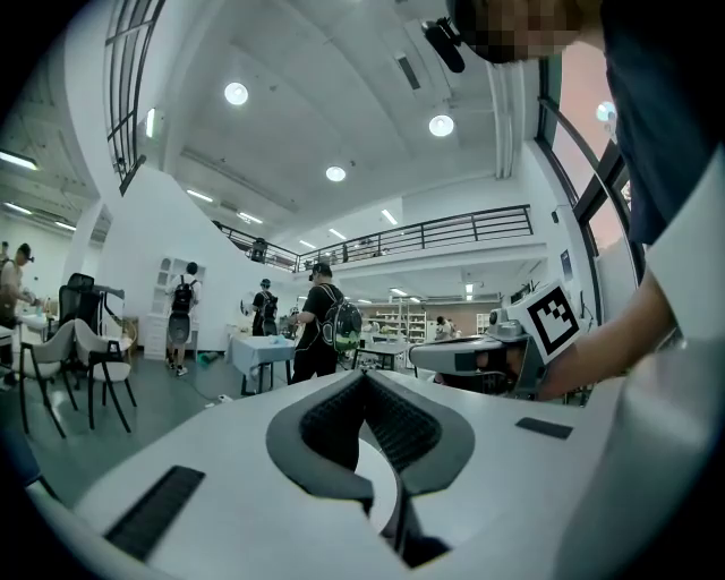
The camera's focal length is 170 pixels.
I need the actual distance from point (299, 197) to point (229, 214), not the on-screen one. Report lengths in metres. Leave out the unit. 4.24
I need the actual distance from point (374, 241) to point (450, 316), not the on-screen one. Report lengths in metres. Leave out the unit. 6.00
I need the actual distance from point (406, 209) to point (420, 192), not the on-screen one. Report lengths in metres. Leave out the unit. 0.78
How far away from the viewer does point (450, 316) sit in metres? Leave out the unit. 8.53
